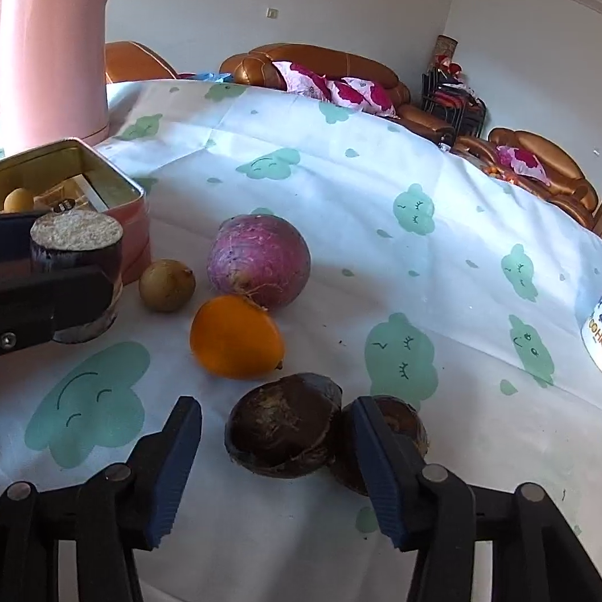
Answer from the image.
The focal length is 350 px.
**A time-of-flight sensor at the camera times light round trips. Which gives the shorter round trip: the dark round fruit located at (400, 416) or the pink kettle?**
the dark round fruit

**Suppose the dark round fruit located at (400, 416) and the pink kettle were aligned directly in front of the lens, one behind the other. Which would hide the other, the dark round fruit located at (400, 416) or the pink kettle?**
the dark round fruit

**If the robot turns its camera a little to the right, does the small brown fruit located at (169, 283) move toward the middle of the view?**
no

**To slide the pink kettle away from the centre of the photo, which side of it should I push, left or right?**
right

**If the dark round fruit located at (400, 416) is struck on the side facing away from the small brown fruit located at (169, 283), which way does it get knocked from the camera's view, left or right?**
left

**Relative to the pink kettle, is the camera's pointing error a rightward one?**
yes

